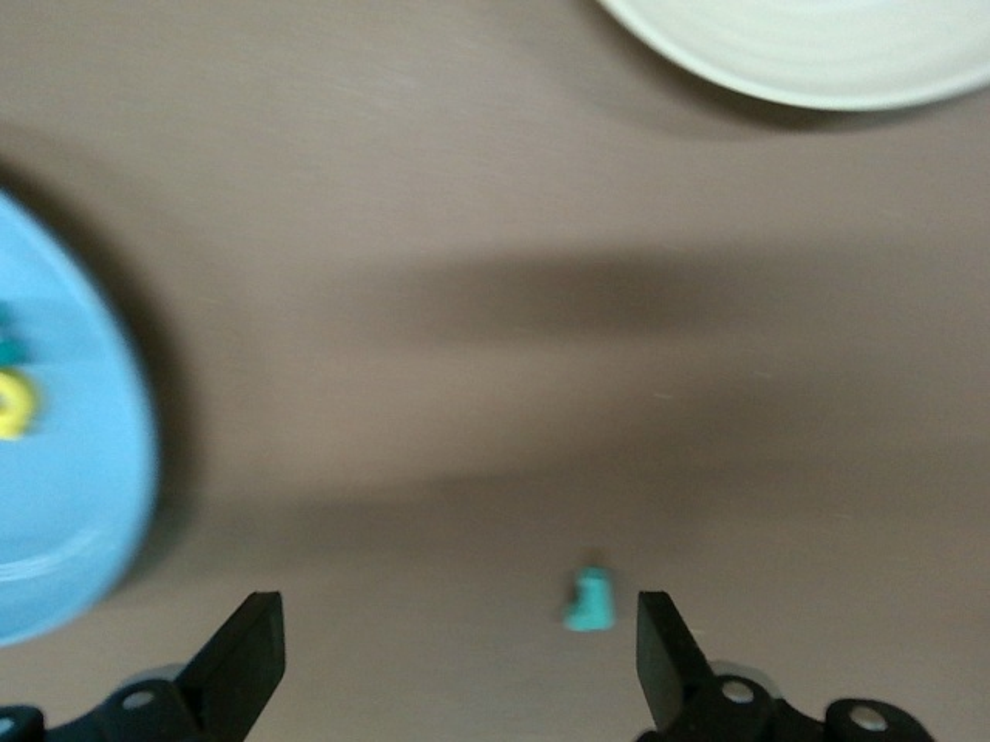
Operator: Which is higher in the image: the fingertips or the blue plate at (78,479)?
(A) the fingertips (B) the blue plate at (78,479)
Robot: B
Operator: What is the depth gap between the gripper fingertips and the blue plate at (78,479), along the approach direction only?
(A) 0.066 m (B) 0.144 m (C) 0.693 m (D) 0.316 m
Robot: A
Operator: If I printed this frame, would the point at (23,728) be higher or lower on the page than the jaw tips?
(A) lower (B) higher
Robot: A
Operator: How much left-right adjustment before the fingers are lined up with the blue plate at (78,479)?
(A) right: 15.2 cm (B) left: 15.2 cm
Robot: B
